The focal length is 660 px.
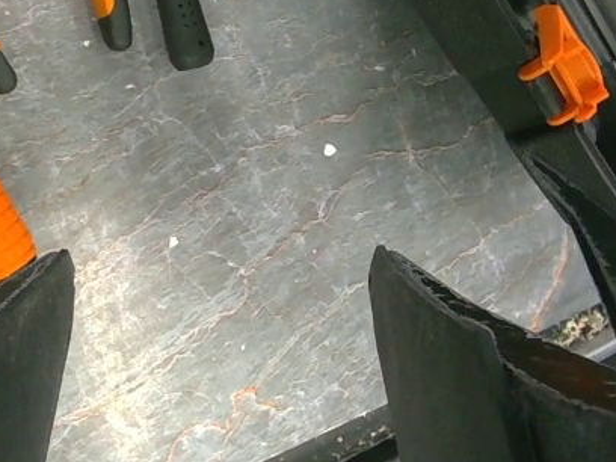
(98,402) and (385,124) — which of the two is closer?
(98,402)

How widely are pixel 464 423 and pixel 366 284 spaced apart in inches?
10.70

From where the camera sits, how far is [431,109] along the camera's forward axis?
0.382m

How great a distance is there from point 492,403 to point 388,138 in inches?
11.44

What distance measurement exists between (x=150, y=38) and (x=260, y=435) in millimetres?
204

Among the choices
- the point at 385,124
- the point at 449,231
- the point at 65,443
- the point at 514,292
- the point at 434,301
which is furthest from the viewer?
the point at 514,292

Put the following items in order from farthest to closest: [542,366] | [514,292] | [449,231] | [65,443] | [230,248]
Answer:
[514,292] > [449,231] > [230,248] > [65,443] > [542,366]

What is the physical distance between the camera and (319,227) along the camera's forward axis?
0.346 m

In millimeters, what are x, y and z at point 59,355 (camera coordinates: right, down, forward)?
(-51, 26, 132)

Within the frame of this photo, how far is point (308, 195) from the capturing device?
1.114 ft

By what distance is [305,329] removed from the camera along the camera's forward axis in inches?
13.72

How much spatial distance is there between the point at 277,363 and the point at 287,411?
27 millimetres

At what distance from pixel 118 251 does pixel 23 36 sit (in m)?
0.099

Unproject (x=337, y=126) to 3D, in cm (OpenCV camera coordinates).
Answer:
(1.4, -5.5, 34.6)

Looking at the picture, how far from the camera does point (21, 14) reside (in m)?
0.248

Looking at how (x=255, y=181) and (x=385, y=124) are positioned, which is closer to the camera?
(x=255, y=181)

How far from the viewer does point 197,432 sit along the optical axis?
318 mm

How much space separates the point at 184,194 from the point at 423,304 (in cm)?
20.4

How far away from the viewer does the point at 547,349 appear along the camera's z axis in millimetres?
97

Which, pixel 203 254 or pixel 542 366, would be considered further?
pixel 203 254

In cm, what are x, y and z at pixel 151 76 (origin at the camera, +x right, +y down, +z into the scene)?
(-7.0, -6.9, 28.4)

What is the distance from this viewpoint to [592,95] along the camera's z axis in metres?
0.294

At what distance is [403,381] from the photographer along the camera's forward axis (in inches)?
5.01
